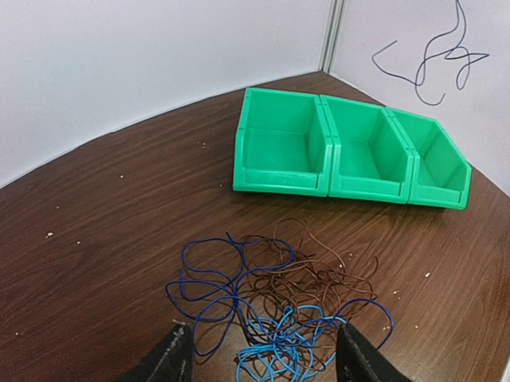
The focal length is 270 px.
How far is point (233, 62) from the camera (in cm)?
55.3
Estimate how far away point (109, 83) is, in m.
0.40
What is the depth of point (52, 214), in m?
0.31
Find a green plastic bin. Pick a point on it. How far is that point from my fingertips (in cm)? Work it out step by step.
Where the fingertips would meet: at (264, 337), depth ~ 9.3 cm
Green plastic bin: at (284, 143), depth ~ 43.9 cm
Ahead = object depth - fingertip depth = 43.9 - 9.3 = 34.6 cm
Right of the fingertips ~ 3.6 cm
Down from the fingertips ~ -14.5 cm
Straight-line distance = sqrt(ahead**2 + right**2 + down**2) = sqrt(34.6**2 + 3.6**2 + (-14.5)**2) = 37.7 cm
